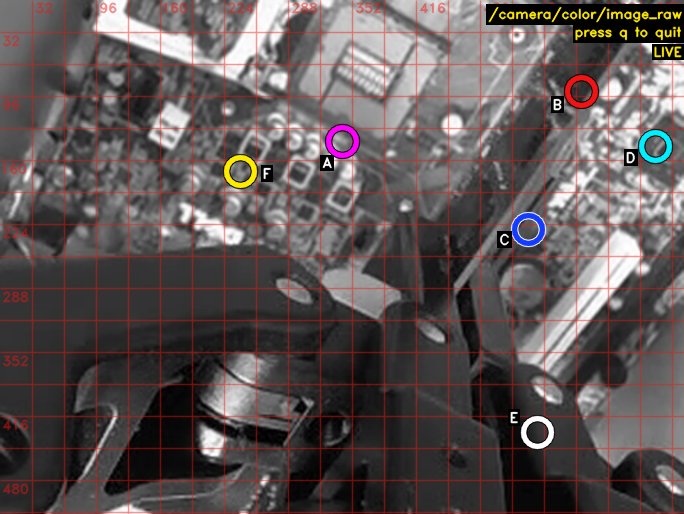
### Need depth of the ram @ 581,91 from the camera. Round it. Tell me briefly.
From the lens, the ram @ 581,91 is about 0.14 meters away.

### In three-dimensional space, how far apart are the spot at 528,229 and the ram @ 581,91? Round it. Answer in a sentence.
From the spot at 528,229 to the ram @ 581,91 it is 0.21 meters.

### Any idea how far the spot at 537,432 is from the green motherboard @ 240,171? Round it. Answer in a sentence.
Between the spot at 537,432 and the green motherboard @ 240,171, the distance is 0.25 meters.

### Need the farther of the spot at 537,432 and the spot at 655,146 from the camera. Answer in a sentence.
Out of the spot at 537,432 and the spot at 655,146, the one further from the camera is the spot at 655,146.

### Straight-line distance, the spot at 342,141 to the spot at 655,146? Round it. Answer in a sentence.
Going straight from the spot at 342,141 to the spot at 655,146 covers 0.11 meters.

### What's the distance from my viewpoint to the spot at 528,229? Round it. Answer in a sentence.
The distance from the camera to the spot at 528,229 is 0.34 meters.

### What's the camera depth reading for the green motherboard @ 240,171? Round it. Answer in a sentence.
Seen from the camera, the green motherboard @ 240,171 lies at a depth of 0.35 meters.

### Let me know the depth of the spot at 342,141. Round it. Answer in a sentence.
The distance from the camera to the spot at 342,141 is 0.34 meters.

